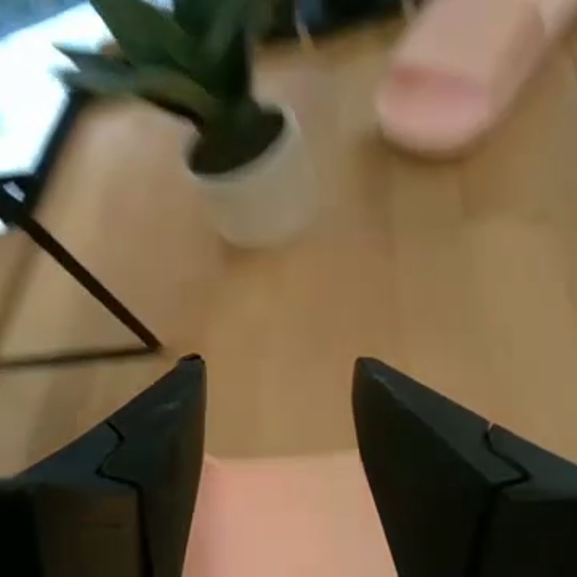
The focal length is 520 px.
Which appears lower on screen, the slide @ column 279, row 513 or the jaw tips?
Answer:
In the image, the slide @ column 279, row 513 appears lower than the jaw tips.
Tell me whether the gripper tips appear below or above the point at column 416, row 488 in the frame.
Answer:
In the frame, the gripper tips are above the point at column 416, row 488.
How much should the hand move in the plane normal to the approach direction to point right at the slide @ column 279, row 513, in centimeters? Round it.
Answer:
It's 1 cm right and 16 cm down.
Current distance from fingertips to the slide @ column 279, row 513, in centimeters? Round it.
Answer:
Distance is 21 cm.
